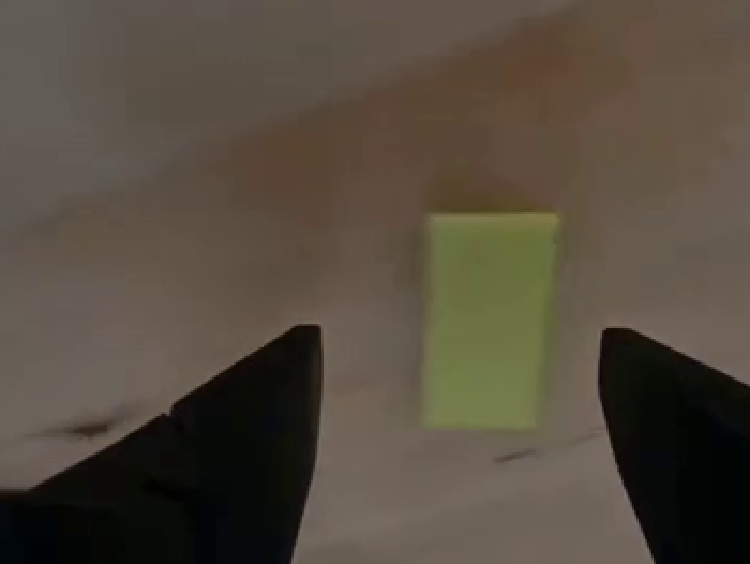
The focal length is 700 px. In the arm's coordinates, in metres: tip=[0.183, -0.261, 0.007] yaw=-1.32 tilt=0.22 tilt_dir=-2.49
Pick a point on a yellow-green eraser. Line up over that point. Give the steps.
Yellow-green eraser: pixel (491, 316)
Where the gripper would land: (456, 310)
Error right in the image ≈ 0.006 m
Error up in the image ≈ -0.001 m
Image right, in the arm's axes = (cos(yaw), sin(yaw)) = (cos(-1.32), sin(-1.32)) = (0.248, -0.969)
Image up, in the arm's axes = (-sin(yaw), cos(yaw)) = (0.969, 0.248)
Move = error right * image right + error up * image up = 0.006 * (0.248, -0.969) + (-0.001) * (0.969, 0.248) = (0.001, -0.006) m
New position = tip + move = (0.183, -0.261) + (0.001, -0.006) = (0.184, -0.267) m
Length of the move = sqrt(0.001^2 + (-0.006)^2) = 0.006 m
Lined up to begin with (within 0.02 m)? 0.006 < 0.02, so yes
